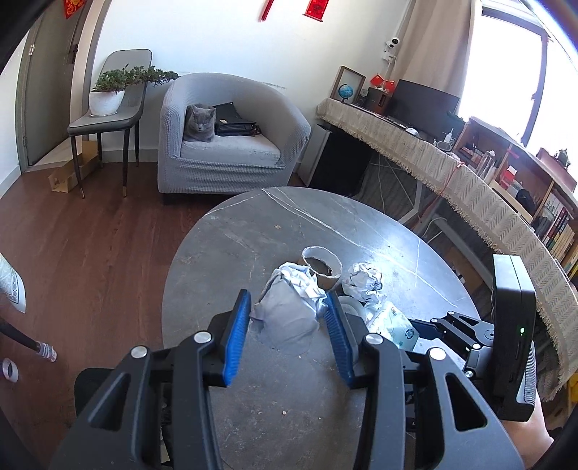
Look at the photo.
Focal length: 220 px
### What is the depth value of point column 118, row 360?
448 millimeters or so.

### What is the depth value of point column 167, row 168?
848 millimeters or so.

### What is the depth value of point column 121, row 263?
698 millimeters or so.

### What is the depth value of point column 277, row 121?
1053 millimeters or so.

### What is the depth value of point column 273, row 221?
298 millimeters or so.

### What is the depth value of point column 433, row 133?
1074 millimeters or so.

